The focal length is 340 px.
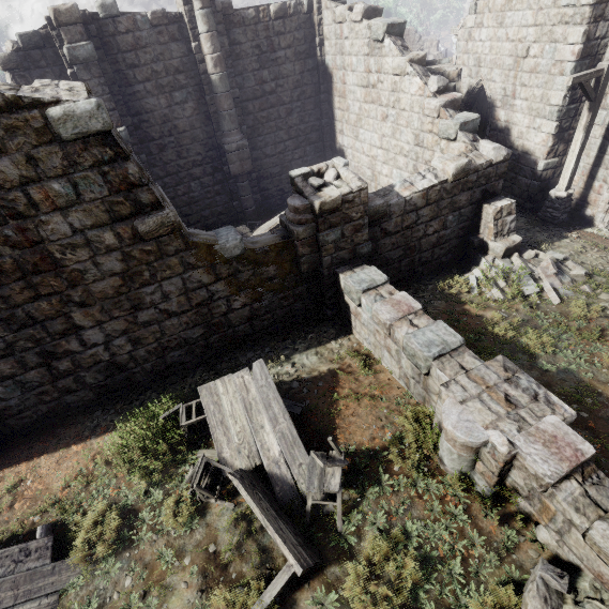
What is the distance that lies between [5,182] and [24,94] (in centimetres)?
132

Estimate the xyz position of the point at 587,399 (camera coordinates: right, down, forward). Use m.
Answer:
(5.27, 1.78, 6.33)

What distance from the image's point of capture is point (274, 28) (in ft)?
44.0

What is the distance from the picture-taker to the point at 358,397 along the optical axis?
7.16 meters

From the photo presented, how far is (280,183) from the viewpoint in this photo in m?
16.9

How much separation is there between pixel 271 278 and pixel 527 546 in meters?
6.62

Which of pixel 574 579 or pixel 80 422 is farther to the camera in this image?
pixel 80 422

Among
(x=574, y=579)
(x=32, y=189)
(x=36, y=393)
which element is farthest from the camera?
(x=36, y=393)

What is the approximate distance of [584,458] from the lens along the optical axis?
14.1 ft

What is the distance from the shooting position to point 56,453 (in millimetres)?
7217

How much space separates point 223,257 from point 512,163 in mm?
12547

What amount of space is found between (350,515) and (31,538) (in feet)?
17.9

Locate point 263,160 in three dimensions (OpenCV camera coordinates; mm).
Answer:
(-1878, -6706, 15956)

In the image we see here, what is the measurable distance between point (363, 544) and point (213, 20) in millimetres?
15883

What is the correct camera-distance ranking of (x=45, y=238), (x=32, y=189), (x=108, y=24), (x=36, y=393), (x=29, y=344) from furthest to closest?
1. (x=108, y=24)
2. (x=36, y=393)
3. (x=29, y=344)
4. (x=45, y=238)
5. (x=32, y=189)

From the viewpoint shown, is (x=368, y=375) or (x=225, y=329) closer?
(x=368, y=375)

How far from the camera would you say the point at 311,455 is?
5.67 metres

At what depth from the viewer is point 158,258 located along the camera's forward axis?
6.92 metres

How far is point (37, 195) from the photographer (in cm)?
557

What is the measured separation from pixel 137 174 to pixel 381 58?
9.58 metres

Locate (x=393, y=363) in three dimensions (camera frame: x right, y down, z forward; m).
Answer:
(1.89, 1.25, 7.26)

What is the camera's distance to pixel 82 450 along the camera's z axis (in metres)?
7.19

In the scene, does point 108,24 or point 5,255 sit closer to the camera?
point 5,255
